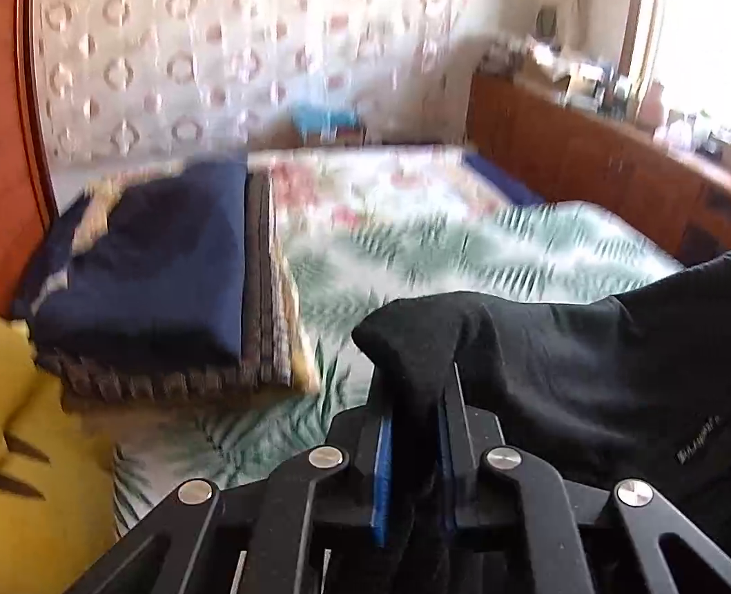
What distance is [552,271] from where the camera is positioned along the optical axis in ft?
1.589

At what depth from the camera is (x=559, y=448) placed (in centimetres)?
14.4

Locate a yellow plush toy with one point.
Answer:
(19,472)

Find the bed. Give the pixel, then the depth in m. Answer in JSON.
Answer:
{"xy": [468, 230], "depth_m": 0.551}

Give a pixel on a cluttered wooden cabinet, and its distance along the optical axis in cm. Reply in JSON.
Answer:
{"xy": [620, 154], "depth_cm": 133.2}

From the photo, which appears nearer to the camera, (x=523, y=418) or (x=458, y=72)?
(x=523, y=418)

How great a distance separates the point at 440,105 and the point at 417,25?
0.455 m

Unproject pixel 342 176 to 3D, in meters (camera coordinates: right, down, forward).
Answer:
(-0.077, -0.381, 1.323)

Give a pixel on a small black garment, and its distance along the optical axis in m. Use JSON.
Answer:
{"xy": [627, 375], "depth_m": 0.162}

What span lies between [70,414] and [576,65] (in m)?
2.069

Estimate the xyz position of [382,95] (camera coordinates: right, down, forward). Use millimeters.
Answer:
(68, -1003, 1972)

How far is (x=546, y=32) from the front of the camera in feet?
5.968

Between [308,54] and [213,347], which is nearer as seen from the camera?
[213,347]

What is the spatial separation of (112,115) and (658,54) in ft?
8.359

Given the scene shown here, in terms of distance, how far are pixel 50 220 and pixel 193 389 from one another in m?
1.118

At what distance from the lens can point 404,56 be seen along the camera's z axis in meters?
1.869

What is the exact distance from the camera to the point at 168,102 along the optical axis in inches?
65.97

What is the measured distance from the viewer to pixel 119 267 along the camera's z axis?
0.313 meters

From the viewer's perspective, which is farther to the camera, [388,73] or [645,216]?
[388,73]

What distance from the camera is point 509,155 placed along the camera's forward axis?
193.1cm

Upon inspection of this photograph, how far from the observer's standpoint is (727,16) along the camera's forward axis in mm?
980
